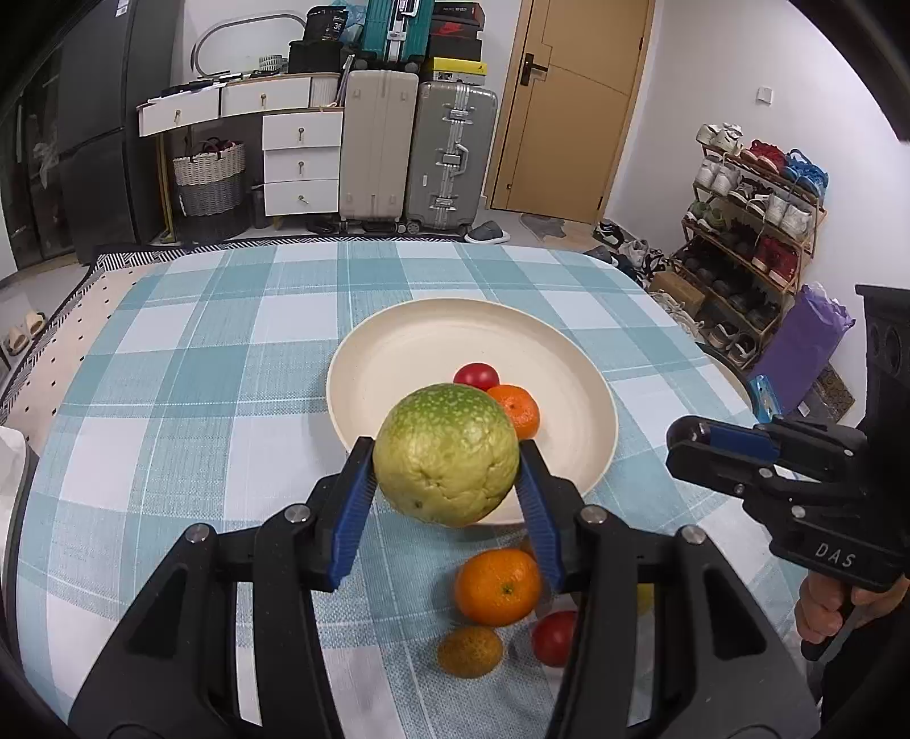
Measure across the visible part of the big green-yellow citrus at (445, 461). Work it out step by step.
Real size ≈ 4.8 cm
Opposite edges: (433, 523), (461, 383)
Apparent size = √((461 − 433)² + (523 − 383)²) = 143 px
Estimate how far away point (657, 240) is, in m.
1.944
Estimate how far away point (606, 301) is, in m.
0.457
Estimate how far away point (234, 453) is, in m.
0.207
